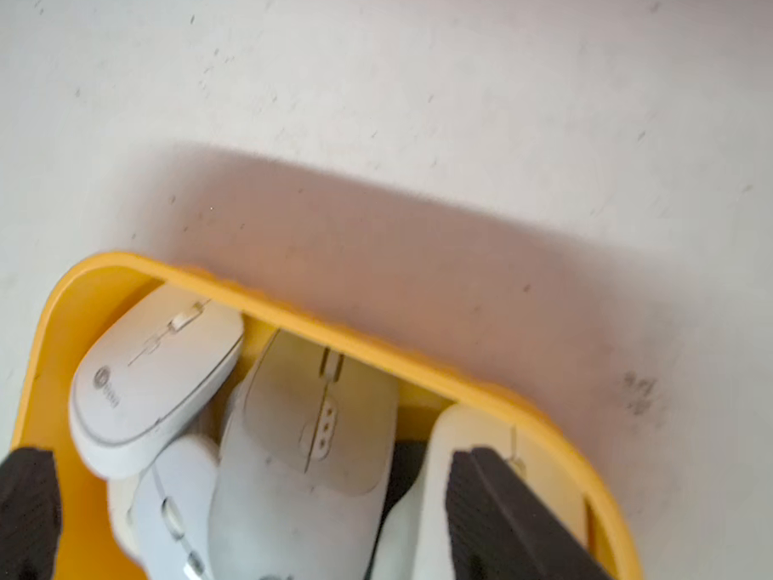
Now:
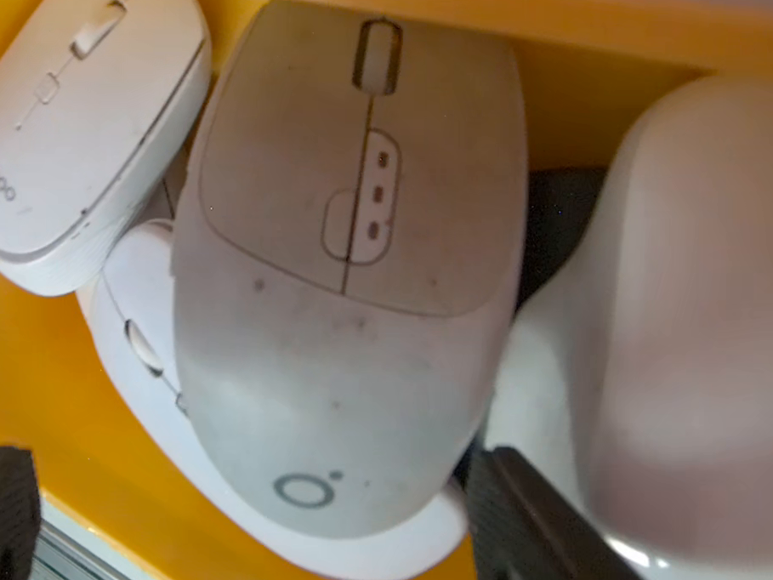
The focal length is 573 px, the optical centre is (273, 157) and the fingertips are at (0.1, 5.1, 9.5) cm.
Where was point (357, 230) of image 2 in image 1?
[315, 442]
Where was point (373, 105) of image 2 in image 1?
[327, 386]
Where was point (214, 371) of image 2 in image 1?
[237, 506]
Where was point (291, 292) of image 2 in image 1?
[281, 467]
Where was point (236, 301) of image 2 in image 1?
[255, 467]
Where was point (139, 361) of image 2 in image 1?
[167, 528]
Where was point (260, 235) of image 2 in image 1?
[270, 436]
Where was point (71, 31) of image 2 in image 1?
[170, 316]
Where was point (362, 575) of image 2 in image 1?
out of view
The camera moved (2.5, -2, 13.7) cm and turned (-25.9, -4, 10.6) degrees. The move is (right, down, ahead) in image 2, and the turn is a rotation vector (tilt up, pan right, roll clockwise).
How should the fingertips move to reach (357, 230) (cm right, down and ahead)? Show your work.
In image 1: (315, 442)
Lens distortion: small, but non-square pixels can throw off triangulation
Depth by eye ≈ 9.8 cm
Right of the camera = (x - centre x) · depth / focal length = (357 - 273) · 9.8 / 573 = 1.4 cm
Down from the camera = (y - centre y) · depth / focal length = (230 - 157) · 9.8 / 573 = 1.2 cm
From the fingertips = (right, down, depth) - fingertips = (1.4, 1.2, 9.8) - (0.1, 5.1, 9.5) = (1.3, -3.9, 0.3) cm
Is that point where the fingertips would close? no
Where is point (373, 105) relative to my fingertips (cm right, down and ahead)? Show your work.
In image 1: (327, 386)
Lens distortion: small
Without the rotation = (327, 386) rotated by (25.9, 4, -10.6) degrees = (379, 101)
Parallax in x = 379 - 373 = 6 px, too small to triangulate
Depth by eye ≈ 10.3 cm
Right of the camera = (x - centre x) · depth / focal length = (373 - 273) · 10.3 / 573 = 1.8 cm
Down from the camera = (y - centre y) · depth / focal length = (105 - 157) · 10.3 / 573 = -0.9 cm
From the fingertips = (right, down, depth) - fingertips = (1.8, -0.9, 10.3) - (0.1, 5.1, 9.5) = (1.7, -6.0, 0.8) cm
Is that point where the fingertips would close? no
